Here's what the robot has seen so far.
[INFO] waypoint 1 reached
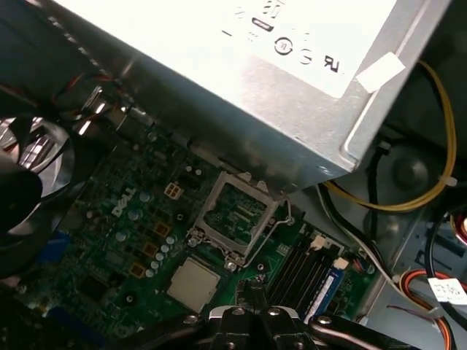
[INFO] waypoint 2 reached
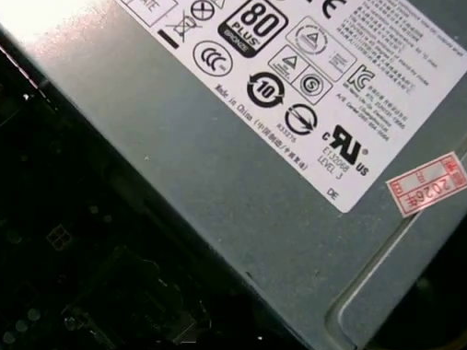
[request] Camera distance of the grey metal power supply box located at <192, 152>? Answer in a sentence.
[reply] It's 6.2 centimeters away.
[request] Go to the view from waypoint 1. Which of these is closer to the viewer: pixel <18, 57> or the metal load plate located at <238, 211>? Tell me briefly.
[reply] pixel <18, 57>
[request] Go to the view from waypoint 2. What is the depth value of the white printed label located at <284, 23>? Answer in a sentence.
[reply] Its depth is about 6.9 centimeters.
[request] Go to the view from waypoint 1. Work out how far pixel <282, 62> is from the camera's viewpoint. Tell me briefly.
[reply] Around 9.8 centimeters.
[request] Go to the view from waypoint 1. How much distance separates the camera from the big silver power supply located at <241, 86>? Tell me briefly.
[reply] Approximately 9.7 centimeters.
